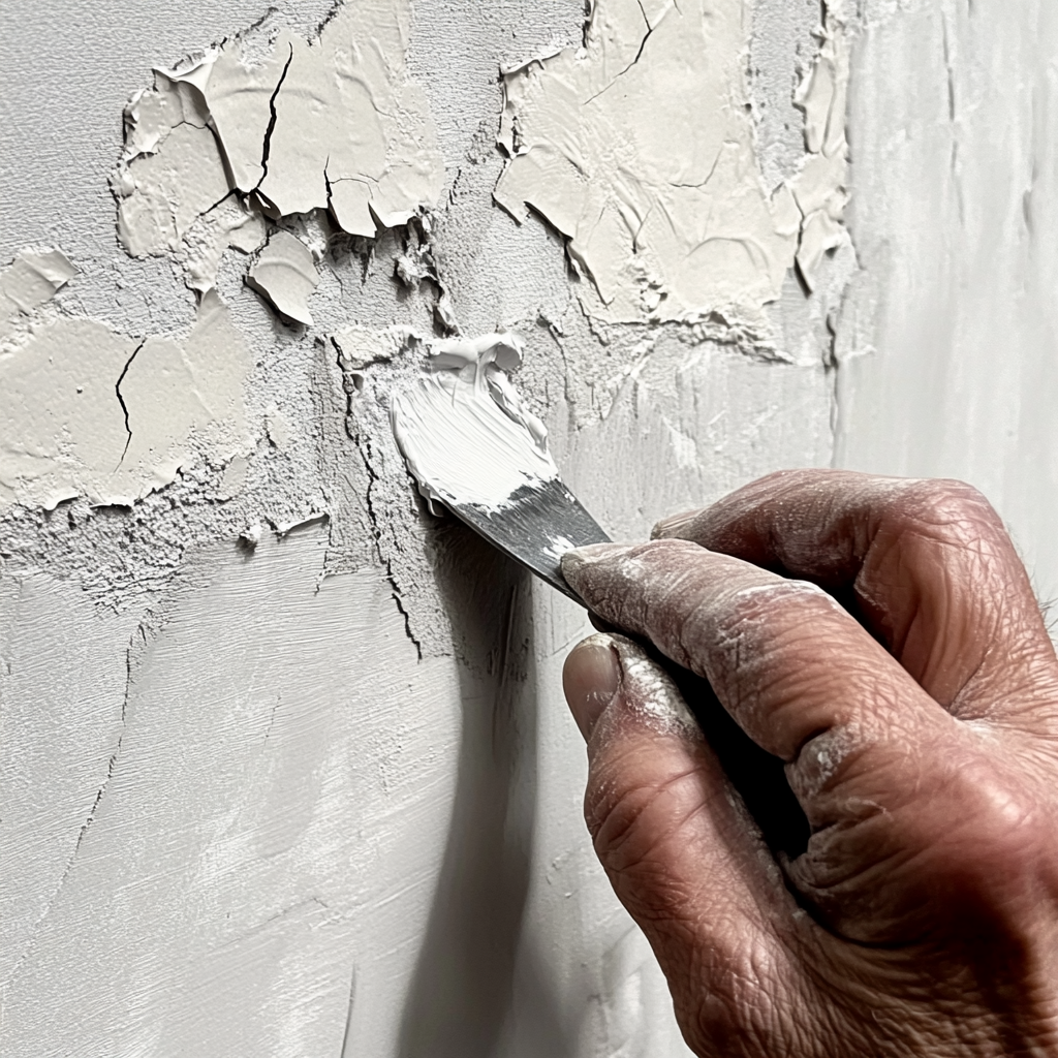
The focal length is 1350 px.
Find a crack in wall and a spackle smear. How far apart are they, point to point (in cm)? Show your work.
Crack in wall: pixel (273, 121), depth: about 28.9 cm
Spackle smear: pixel (471, 425), depth: about 33.3 cm
Gap in the image plane: about 7.4 cm
Depth gap = 33.3 - 28.9 = 4.4 cm
Total distance = sqrt(gap in the image plane^2 + depth gap^2) = sqrt(7.4^2 + 4.4^2) = 8.6 cm
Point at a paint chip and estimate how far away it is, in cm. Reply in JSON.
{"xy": [285, 276], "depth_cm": 29.8}
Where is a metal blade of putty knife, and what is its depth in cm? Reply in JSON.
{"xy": [536, 528], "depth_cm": 33.3}
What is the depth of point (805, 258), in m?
0.409
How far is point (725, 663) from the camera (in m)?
0.277
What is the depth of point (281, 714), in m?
0.313
